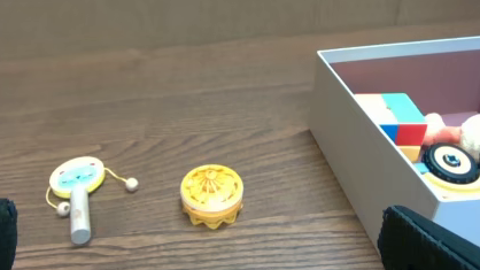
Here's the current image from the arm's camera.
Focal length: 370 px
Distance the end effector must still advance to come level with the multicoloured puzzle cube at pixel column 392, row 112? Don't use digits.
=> twenty-two centimetres
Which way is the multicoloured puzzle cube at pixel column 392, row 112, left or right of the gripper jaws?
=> right
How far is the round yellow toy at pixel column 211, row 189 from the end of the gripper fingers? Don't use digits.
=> twenty-two centimetres
